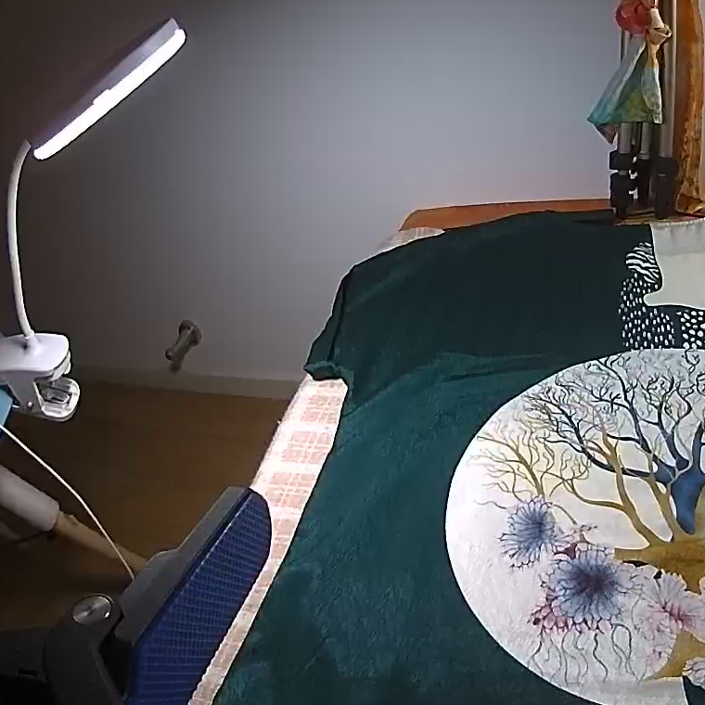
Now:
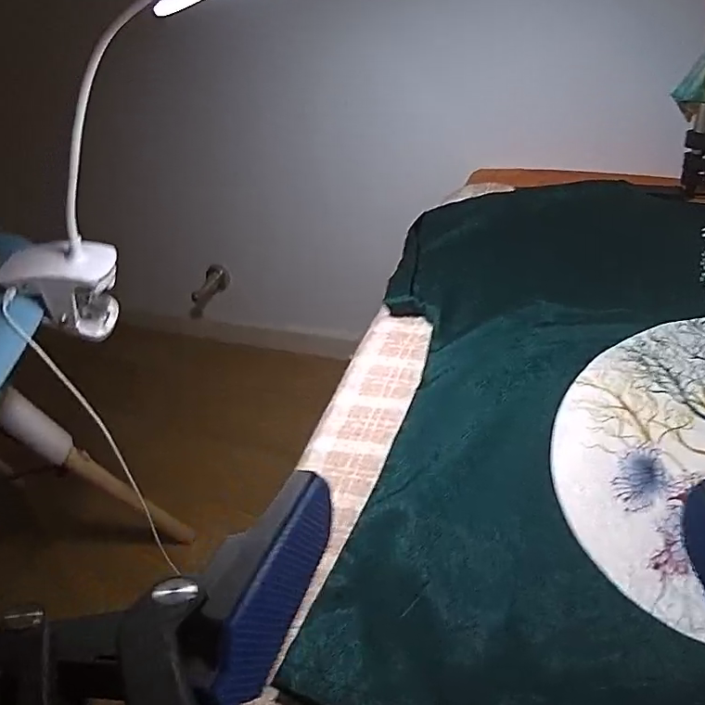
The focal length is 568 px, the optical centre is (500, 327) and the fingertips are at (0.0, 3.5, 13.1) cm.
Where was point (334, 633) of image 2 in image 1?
[250, 683]
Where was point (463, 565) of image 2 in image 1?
[358, 623]
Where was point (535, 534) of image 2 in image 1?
[425, 593]
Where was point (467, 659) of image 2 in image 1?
out of view
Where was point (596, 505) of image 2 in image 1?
[484, 562]
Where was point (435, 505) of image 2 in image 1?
[336, 567]
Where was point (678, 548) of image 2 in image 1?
[561, 602]
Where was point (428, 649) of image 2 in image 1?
[325, 698]
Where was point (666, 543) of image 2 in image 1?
[547, 598]
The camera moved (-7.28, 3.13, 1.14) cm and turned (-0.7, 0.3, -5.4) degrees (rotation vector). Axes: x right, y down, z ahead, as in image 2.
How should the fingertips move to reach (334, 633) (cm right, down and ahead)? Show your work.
Same point in image 1: (250, 683)
Lens distortion: too large to triangulate
Depth by eye: about 22.3 cm
Right of the camera: about -7.6 cm
Down from the camera: about 13.9 cm
From the fingertips = (right, down, depth) - fingertips = (-7.6, 13.9, 22.3) - (0.0, 3.5, 13.1) = (-7.6, 10.4, 9.2) cm
Is that point where the fingertips would close? no
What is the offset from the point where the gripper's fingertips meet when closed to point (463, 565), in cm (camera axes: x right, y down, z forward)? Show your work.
Same point in image 1: (358, 623)
Lens distortion: too large to triangulate
Depth by eye: about 25.5 cm
Right of the camera: about -1.8 cm
Down from the camera: about 11.4 cm
From the fingertips = (right, down, depth) - fingertips = (-1.8, 11.4, 25.5) - (0.0, 3.5, 13.1) = (-1.8, 7.9, 12.4) cm
Is that point where the fingertips would close? no
